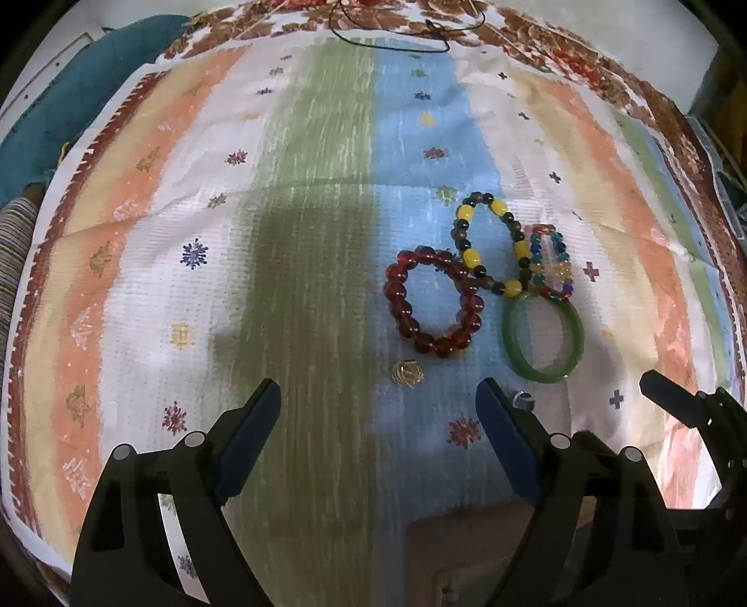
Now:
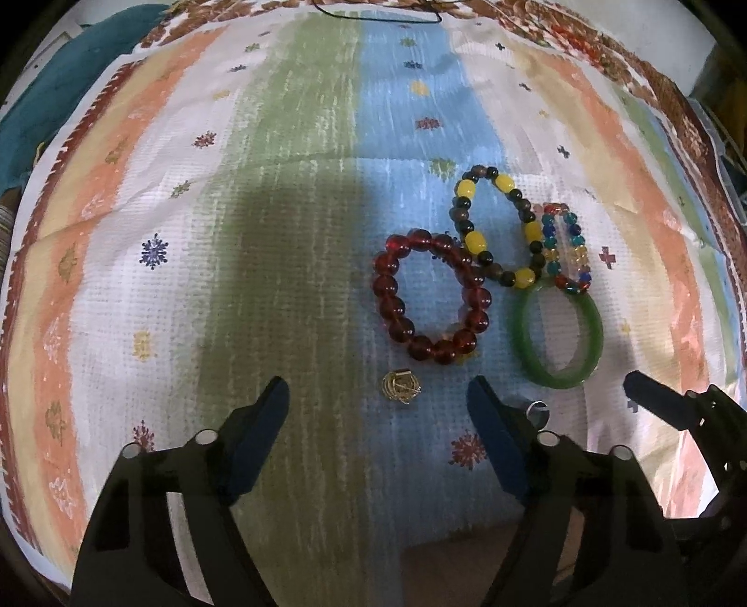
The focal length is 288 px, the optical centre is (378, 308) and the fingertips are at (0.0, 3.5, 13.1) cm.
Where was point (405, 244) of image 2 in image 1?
[413, 259]
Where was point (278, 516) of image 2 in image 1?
[296, 488]
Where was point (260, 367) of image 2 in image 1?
[290, 354]
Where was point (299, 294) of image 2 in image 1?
[324, 296]
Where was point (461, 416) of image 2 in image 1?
[458, 402]
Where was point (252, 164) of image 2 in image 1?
[282, 183]
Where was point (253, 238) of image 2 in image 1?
[286, 248]
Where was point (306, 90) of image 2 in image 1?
[327, 118]
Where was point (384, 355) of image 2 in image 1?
[394, 349]
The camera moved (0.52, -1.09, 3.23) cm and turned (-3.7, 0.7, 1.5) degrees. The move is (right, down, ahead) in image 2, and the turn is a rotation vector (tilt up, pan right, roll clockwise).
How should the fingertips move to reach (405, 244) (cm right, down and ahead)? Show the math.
Match in image 1: (413, 259)
Lens distortion: small
Corrected for the turn = (413, 259) rotated by (3.7, -0.7, -1.5) degrees = (408, 239)
Parallax in y = 239 - 244 = -5 px, too small to triangulate
Depth by eye ≈ 16.1 cm
Right of the camera = (x - centre x) · depth / focal length = (405 - 378) · 16.1 / 288 = 1.5 cm
Down from the camera = (y - centre y) · depth / focal length = (244 - 308) · 16.1 / 288 = -3.6 cm
From the fingertips = (right, down, depth) - fingertips = (1.5, -3.6, 16.1) - (0.0, 3.5, 13.1) = (1.5, -7.1, 3.0) cm
Would the fingertips close on that exact spot? no
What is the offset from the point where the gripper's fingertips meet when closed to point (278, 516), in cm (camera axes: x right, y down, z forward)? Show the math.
Match in image 1: (296, 488)
Lens distortion: too large to triangulate
Depth by eye ≈ 11.2 cm
Right of the camera ≈ -5.1 cm
Down from the camera ≈ 10.6 cm
From the fingertips = (right, down, depth) - fingertips = (-5.1, 10.6, 11.2) - (0.0, 3.5, 13.1) = (-5.1, 7.1, -1.9) cm
Would the fingertips close on that exact spot? no
